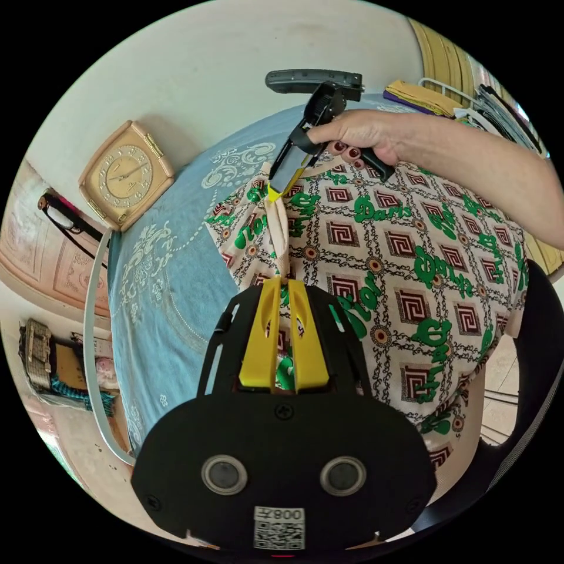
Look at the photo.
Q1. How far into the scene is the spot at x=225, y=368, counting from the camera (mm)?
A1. 64 millimetres.

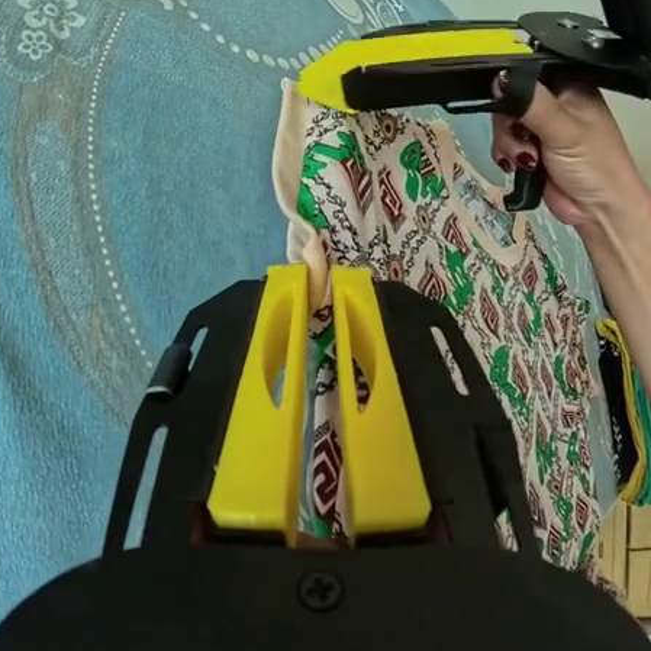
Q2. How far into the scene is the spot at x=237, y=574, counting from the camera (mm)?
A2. 52 millimetres.

